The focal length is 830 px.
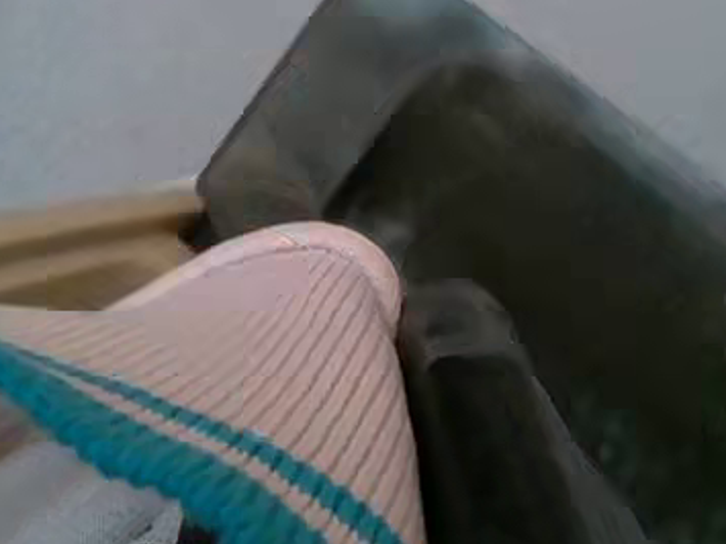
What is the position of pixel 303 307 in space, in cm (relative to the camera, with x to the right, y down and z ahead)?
(-0.5, 0.3, 7.3)

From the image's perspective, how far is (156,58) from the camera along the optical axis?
21.38 inches

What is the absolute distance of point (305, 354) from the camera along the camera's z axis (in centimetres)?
6.5

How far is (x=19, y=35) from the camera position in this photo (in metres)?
0.58

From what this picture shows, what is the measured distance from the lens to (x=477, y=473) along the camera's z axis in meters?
0.06

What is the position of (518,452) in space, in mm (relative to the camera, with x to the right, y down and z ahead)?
(12, 14, 64)

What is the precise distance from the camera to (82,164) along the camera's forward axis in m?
0.58

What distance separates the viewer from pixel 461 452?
0.06 m

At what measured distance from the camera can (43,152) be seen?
0.59m

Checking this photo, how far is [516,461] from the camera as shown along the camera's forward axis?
0.06m

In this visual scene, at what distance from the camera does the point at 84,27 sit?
22.09 inches
